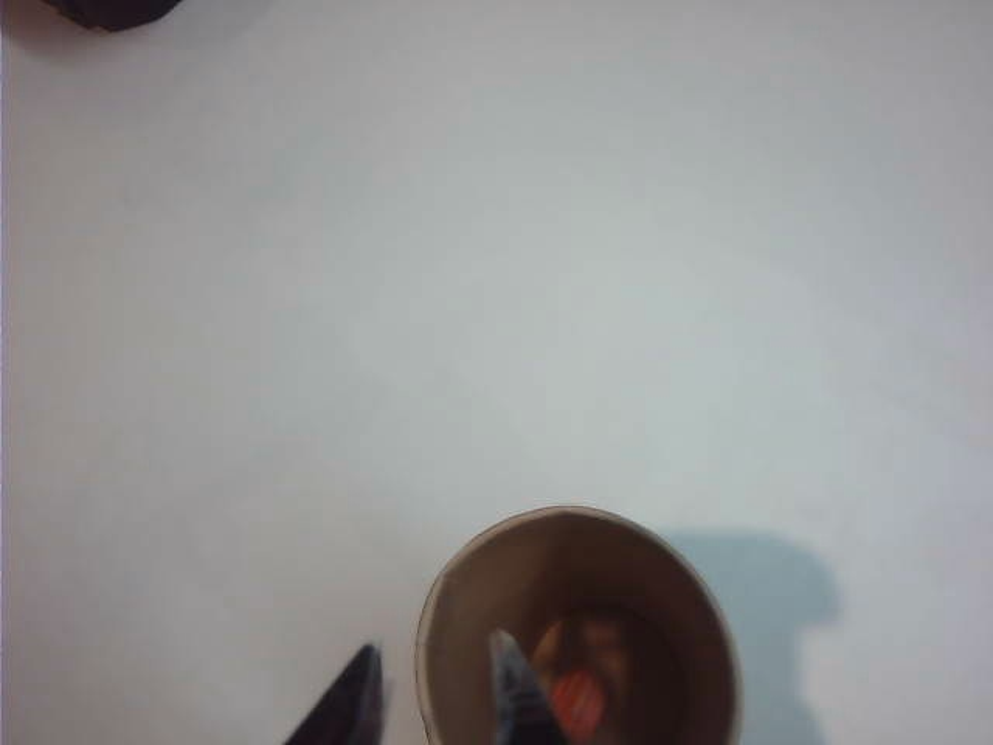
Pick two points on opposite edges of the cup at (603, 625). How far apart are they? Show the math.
Actual size ~ 7.4 cm
Endpoints: (418, 625), (723, 625)
Apparent size = 723 - 418 = 305 px
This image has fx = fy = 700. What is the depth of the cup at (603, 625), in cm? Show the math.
Depth = focal length * actual size / apparent size = 700 * 7.4 / 305 = 17.0 cm
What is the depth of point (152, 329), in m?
0.36
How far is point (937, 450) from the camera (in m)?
0.26
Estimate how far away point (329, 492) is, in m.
0.30
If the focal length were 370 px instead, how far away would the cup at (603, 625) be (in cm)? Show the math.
Depth = focal length * actual size / apparent size = 370 * 7.4 / 305 = 9.0 cm
